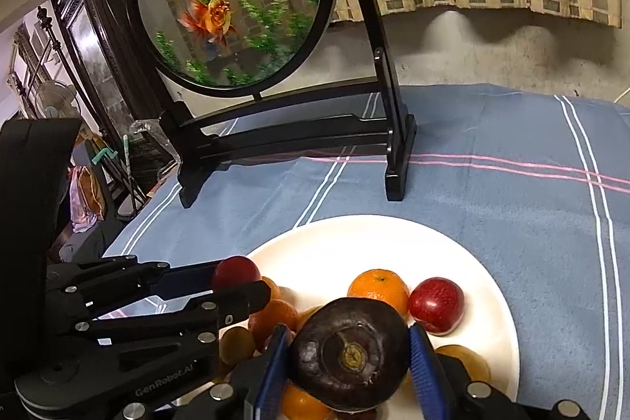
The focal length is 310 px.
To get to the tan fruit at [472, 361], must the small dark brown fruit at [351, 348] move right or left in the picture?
right

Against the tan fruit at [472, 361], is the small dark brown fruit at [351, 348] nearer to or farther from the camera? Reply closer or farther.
closer

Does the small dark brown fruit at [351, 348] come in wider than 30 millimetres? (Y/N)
Y

